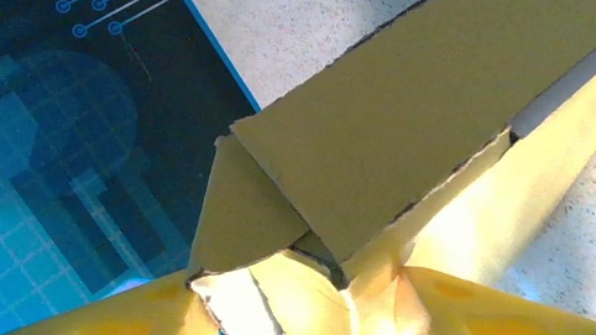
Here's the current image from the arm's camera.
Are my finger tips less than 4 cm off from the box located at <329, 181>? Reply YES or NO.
YES.
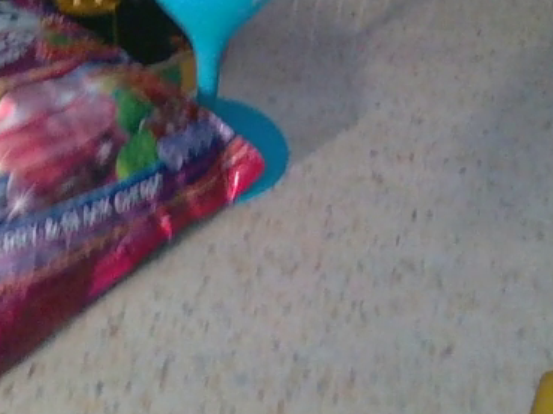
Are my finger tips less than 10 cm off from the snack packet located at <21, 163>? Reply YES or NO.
NO.
